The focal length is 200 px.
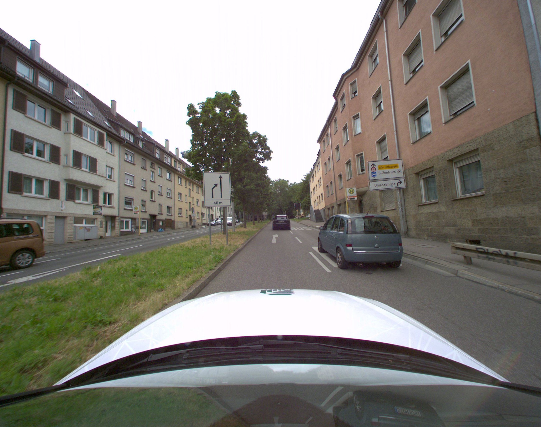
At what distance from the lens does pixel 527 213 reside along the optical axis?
5.51 m

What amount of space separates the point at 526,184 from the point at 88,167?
28.5m

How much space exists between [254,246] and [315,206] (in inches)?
1448

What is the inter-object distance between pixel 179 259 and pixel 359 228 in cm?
522

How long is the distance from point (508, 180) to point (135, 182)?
32.4m

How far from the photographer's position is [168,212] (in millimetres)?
35138

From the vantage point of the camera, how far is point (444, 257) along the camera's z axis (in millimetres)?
5896

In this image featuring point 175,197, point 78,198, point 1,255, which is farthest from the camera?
point 175,197

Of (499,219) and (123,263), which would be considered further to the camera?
(499,219)

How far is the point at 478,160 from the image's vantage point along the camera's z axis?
6.70 metres

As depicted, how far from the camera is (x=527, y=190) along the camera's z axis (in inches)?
214

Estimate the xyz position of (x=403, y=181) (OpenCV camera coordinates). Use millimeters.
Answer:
(6591, -1558, 10344)

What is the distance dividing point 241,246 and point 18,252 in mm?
7808

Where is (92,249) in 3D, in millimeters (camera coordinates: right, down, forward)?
(-11657, 2338, 13013)

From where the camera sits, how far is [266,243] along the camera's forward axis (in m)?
11.4

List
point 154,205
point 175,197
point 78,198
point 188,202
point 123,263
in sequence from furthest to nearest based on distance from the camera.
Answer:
point 188,202, point 175,197, point 154,205, point 78,198, point 123,263

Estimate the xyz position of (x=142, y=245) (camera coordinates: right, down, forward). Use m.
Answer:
(-8.10, 2.05, 12.44)

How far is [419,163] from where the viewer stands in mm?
9534

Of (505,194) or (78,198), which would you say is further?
(78,198)

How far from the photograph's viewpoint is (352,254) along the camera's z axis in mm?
5107

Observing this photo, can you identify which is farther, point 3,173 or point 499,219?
point 3,173

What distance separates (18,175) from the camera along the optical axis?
1431cm

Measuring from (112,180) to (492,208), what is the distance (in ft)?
99.2
